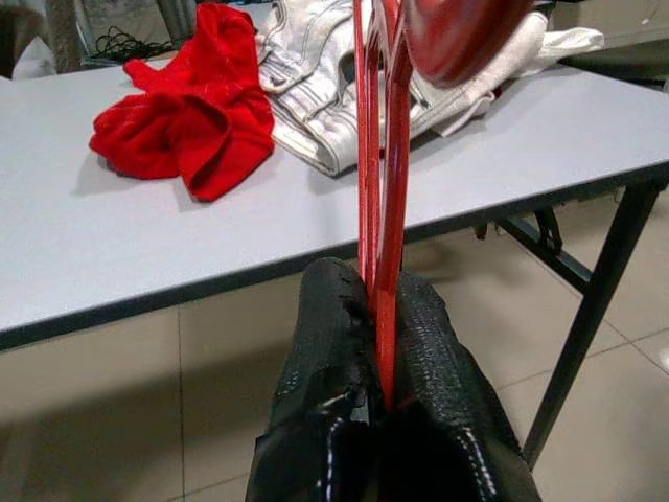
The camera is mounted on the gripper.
In this picture, how far from the camera is the surface at (601,448) in millimetres? Answer: 837
So which is further, the surface at (323,150) or the surface at (429,322)? Answer: surface at (323,150)
Give the depth of the surface at (50,336) relative to the camera. Use millimetres. Answer: 257
At what distance from the camera does the surface at (603,301) appear in millimetres? Answer: 570
